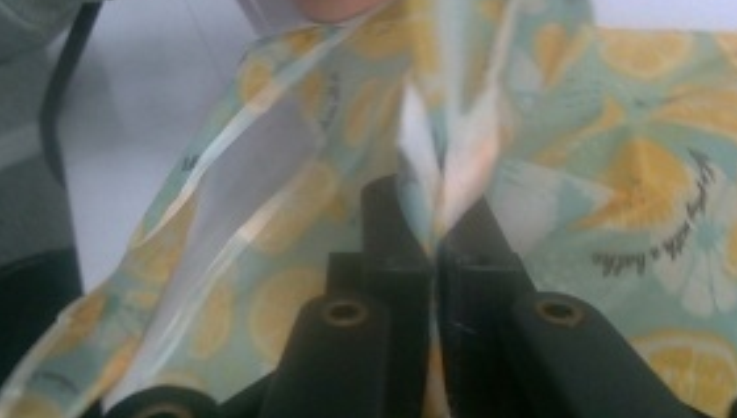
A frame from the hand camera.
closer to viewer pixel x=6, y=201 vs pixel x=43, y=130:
Pixel x=43, y=130
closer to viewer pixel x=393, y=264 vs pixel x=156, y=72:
Pixel x=393, y=264
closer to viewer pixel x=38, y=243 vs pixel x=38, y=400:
Pixel x=38, y=400
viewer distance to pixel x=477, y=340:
8 centimeters
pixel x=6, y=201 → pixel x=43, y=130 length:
87 centimeters
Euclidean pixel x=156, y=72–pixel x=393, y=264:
33 centimeters
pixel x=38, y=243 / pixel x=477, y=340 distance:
112 centimeters
